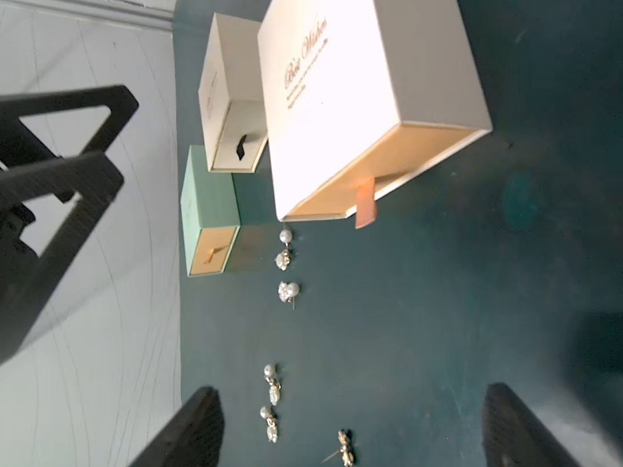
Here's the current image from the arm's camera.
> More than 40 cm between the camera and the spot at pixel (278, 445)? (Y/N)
N.
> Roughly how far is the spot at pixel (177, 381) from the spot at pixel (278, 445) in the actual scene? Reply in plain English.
The Euclidean distance from the spot at pixel (177, 381) to the spot at pixel (278, 445) measures 65.9 cm.
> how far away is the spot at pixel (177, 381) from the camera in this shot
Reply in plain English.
The estimated depth of the spot at pixel (177, 381) from the camera is 86.7 cm.
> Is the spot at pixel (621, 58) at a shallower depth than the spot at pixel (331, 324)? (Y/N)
Y.
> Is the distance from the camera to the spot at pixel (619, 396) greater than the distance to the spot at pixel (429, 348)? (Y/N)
N.
